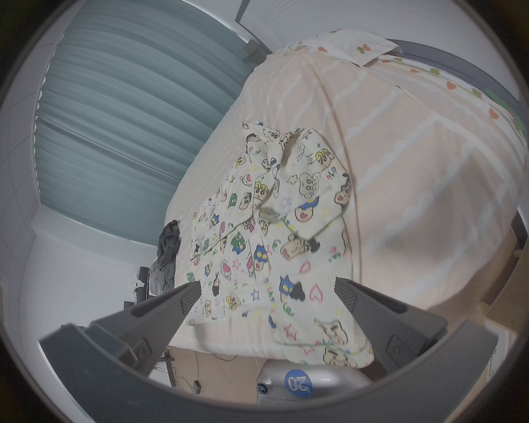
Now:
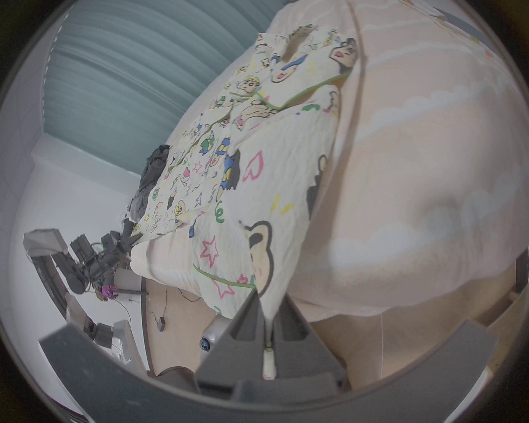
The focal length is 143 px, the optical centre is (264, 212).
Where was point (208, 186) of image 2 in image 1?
[262, 287]
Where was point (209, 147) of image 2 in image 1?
[241, 247]
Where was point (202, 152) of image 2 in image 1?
[235, 250]
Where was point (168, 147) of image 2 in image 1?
[176, 223]
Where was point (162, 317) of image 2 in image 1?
[196, 380]
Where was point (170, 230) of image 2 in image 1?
[227, 316]
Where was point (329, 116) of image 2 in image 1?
[346, 257]
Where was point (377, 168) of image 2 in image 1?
[369, 279]
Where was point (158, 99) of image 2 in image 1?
[151, 170]
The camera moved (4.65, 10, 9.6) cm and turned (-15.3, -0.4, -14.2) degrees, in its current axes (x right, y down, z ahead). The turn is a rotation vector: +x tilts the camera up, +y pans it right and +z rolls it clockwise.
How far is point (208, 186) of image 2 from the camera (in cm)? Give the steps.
Match in image 1: (262, 287)
Lens distortion: too large to triangulate
Estimated depth ≈ 18.0 cm
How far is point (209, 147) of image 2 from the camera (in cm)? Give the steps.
Match in image 1: (241, 247)
Lens distortion: too large to triangulate
Estimated depth ≈ 23.5 cm
